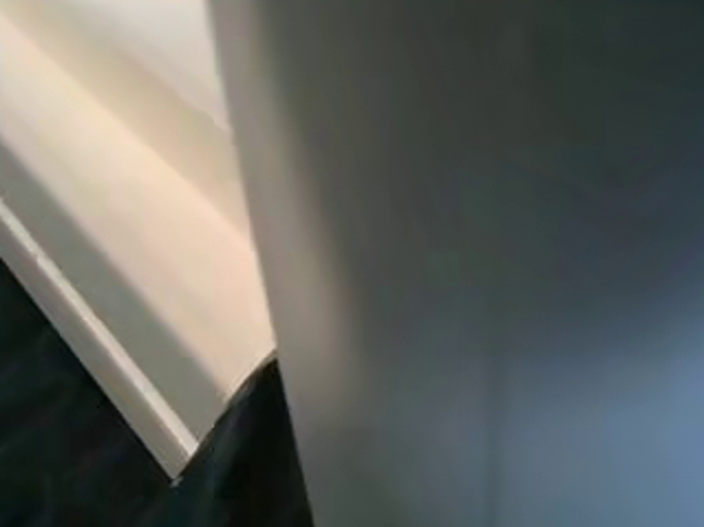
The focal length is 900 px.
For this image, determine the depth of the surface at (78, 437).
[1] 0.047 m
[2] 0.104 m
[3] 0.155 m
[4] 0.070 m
[3] 0.155 m
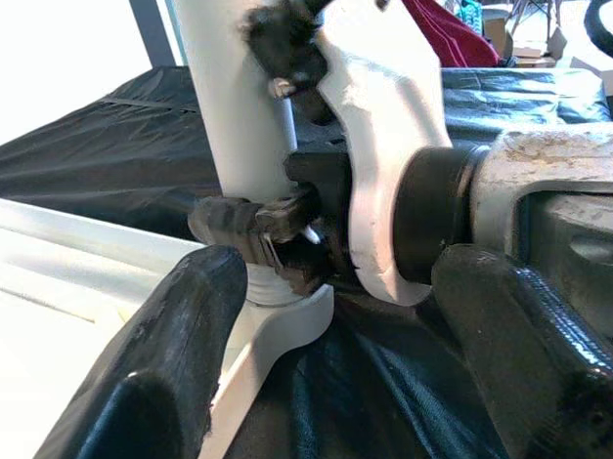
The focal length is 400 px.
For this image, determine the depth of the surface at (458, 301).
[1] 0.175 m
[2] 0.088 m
[2] 0.088 m
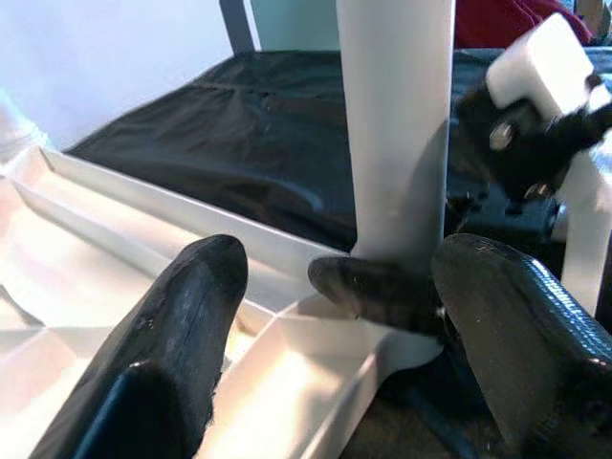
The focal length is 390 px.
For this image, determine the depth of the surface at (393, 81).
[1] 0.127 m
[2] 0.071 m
[1] 0.127 m
